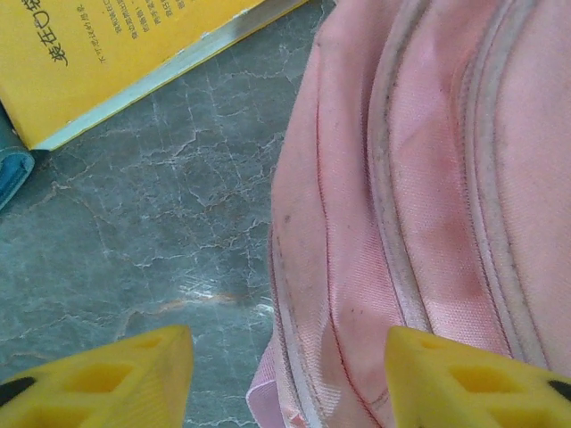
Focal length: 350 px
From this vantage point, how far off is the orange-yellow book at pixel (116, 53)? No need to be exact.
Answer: 0.17 m or so.
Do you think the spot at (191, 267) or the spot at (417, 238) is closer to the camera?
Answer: Closer: the spot at (417, 238)
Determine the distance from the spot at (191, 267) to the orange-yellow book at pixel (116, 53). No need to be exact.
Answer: I get 0.12 m.
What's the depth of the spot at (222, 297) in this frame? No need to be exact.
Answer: Roughly 0.21 m from the viewpoint.
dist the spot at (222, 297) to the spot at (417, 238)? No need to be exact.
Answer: The distance is about 0.13 m.
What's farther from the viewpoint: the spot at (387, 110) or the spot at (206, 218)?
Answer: The spot at (206, 218) is the more distant one.
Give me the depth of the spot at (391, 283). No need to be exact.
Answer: I'd say 0.13 m.
